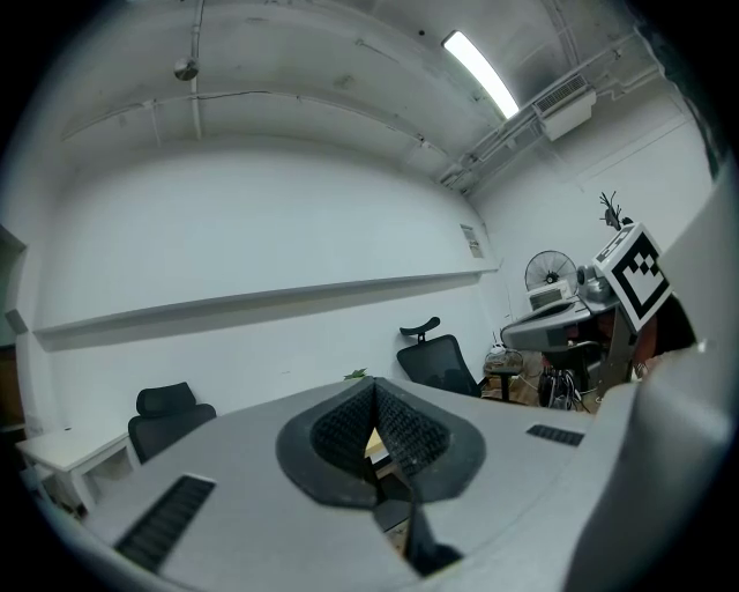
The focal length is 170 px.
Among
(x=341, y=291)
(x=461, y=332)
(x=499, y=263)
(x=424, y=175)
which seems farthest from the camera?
(x=499, y=263)

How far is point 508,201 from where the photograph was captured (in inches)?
92.45

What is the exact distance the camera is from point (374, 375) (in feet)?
3.975

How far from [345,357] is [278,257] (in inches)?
31.06

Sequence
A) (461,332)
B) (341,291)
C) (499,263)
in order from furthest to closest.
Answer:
1. (499,263)
2. (461,332)
3. (341,291)

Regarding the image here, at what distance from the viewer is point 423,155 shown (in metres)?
1.929

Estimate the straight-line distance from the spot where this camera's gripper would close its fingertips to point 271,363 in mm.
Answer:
1075

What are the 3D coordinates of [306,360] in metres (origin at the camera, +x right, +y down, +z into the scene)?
(-0.405, 0.427, 1.027)

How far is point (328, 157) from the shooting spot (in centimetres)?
144.6

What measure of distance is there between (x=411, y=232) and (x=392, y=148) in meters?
1.186

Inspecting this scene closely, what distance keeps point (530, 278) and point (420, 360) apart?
2.258 meters

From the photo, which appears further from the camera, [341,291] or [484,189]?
[484,189]

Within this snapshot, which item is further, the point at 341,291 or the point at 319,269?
the point at 341,291

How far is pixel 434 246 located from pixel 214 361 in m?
2.087

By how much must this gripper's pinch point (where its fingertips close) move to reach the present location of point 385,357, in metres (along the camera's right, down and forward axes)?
(0.104, 0.450, 1.185)

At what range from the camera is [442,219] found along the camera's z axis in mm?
2092

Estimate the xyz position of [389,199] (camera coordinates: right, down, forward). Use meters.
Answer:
(0.196, -0.961, 1.662)

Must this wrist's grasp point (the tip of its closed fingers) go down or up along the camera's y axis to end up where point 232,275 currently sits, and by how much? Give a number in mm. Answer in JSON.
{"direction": "up", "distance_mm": 148}

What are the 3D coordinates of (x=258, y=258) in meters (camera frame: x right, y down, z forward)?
(-0.660, -0.202, 0.911)

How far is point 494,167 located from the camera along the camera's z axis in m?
2.312

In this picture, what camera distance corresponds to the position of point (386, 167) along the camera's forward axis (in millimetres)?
1859

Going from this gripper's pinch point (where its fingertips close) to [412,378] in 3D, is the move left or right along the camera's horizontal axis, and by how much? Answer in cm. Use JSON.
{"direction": "right", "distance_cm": 28.9}

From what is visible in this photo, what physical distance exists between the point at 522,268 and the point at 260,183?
3.521 metres

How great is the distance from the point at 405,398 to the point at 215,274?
1115 mm

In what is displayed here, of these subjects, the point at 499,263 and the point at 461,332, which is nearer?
the point at 461,332

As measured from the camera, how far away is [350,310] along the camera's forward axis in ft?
4.172

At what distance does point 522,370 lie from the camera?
1644mm
